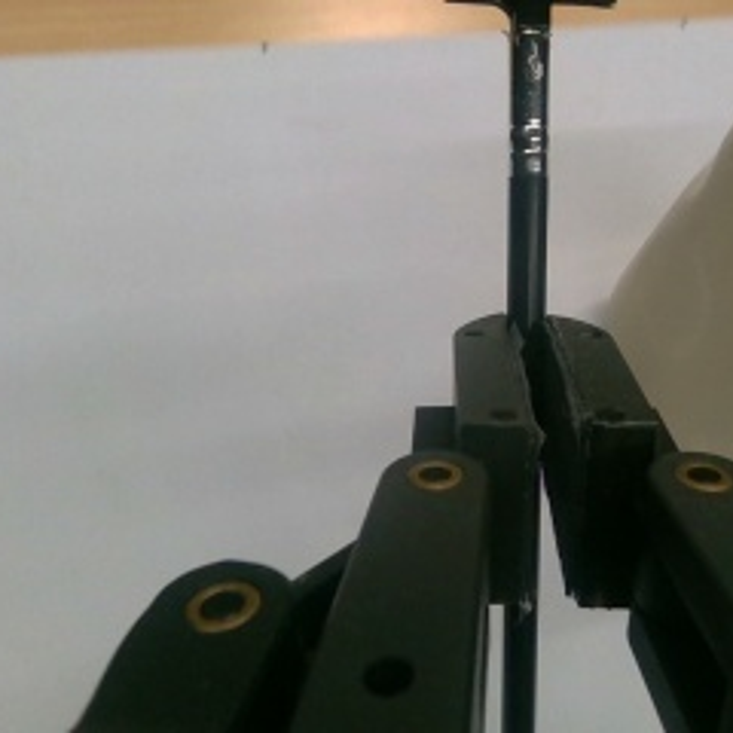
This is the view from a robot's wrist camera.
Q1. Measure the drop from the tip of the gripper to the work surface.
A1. I'd estimate 0.102 m.

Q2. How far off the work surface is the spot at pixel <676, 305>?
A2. It's 0.052 m up.

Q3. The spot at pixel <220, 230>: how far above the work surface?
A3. Its height is 0.000 m.

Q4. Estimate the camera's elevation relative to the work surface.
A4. It's 0.200 m up.

